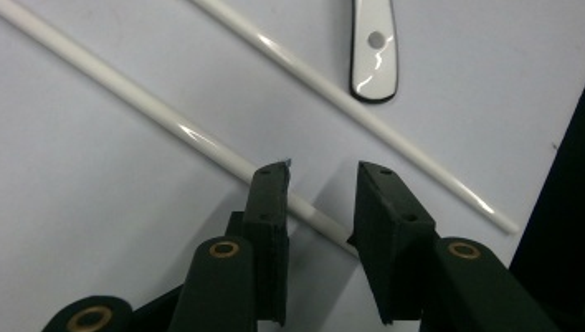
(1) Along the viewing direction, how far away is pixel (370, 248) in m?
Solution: around 0.084 m
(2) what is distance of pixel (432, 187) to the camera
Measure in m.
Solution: around 0.123 m
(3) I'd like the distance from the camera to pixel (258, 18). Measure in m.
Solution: around 0.142 m
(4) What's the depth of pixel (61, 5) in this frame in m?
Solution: around 0.138 m
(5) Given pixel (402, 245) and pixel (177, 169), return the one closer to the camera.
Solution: pixel (402, 245)
